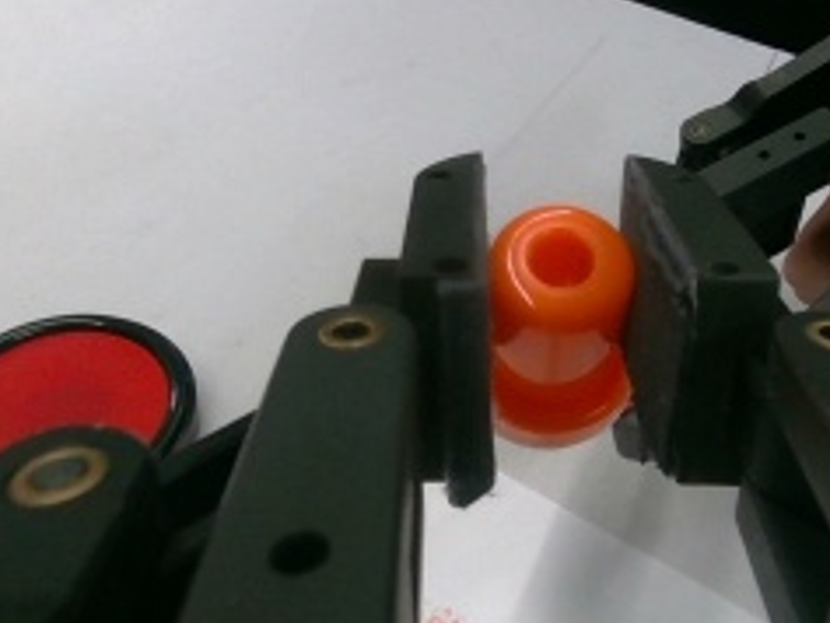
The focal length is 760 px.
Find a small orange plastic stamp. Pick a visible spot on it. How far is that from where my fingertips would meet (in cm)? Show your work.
Where the fingertips would meet: pixel (534, 261), depth: about 10.8 cm
Small orange plastic stamp: pixel (558, 250), depth: about 10.4 cm
Forward = object depth - fingertip depth = 10.4 - 10.8 = -0.4 cm
Right of the fingertips: about 0.3 cm
Down from the fingertips: about -0.1 cm
Distance = sqrt(forward^2 + right^2 + down^2) = sqrt((-0.4)^2 + 0.3^2 + (-0.1)^2) = 0.5 cm
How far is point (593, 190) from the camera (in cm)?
33.4
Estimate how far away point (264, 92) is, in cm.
34.7
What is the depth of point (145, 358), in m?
0.220
